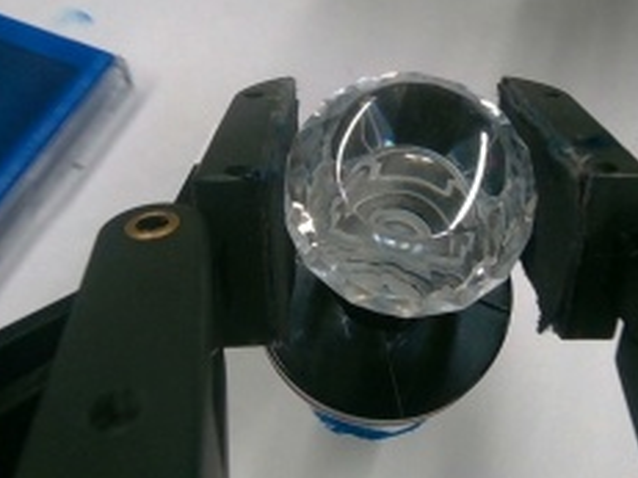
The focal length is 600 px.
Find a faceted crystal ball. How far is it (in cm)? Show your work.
Location: (410, 175)
Endpoints: (410, 75), (410, 316)
Span in pixels = 316 - 75 = 241 px
True span ≈ 3.6 cm
Depth = focal length × true span / span in pixels = 600 × 3.6 / 241 = 9.0 cm
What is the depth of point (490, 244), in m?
0.086
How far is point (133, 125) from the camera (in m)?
0.199
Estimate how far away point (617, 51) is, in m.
0.237
